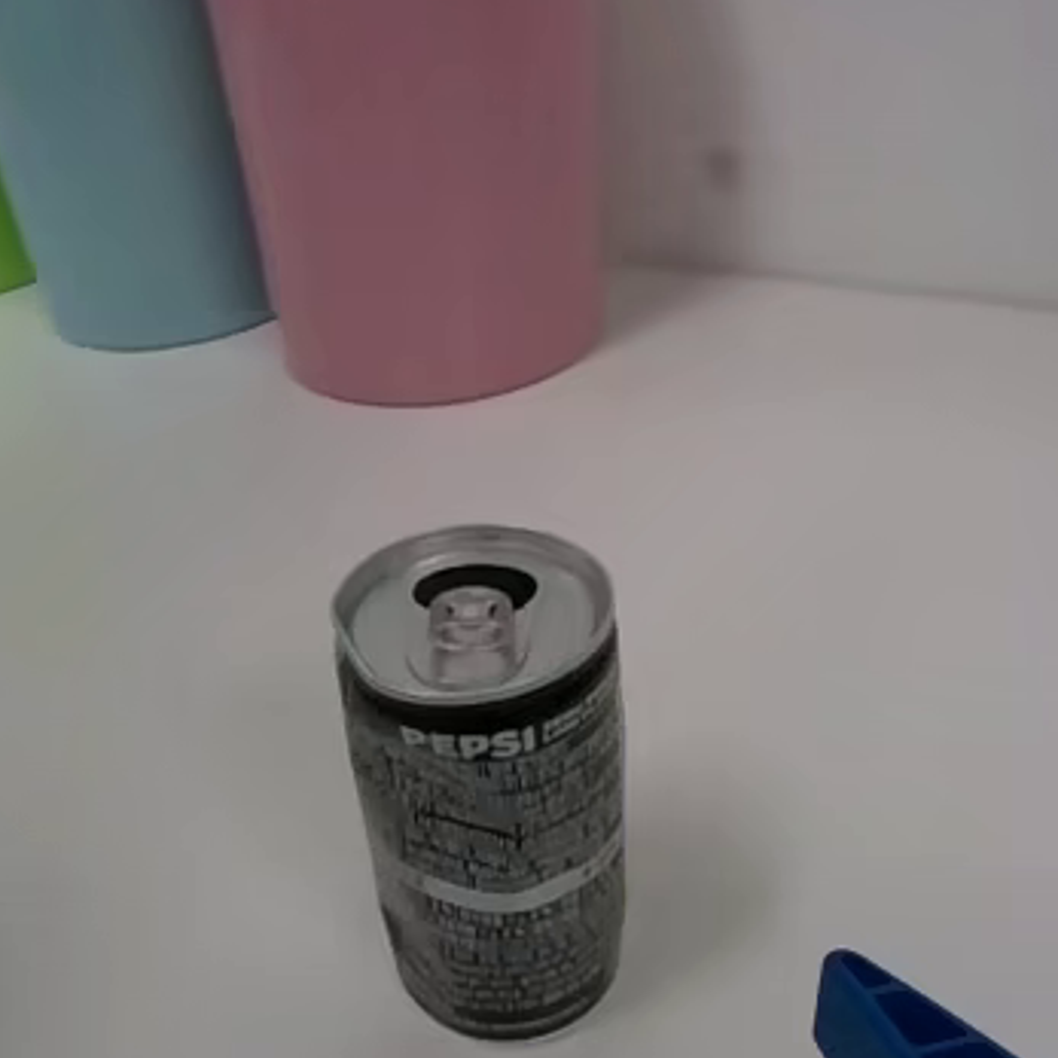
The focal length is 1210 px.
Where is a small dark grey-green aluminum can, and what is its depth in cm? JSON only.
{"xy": [486, 818], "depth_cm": 22.1}
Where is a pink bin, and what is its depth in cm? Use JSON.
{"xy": [410, 59], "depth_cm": 42.0}
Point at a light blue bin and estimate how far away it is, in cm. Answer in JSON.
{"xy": [89, 71], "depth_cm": 50.8}
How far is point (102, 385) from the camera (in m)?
0.57
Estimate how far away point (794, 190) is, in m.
0.54
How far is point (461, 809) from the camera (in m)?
0.22
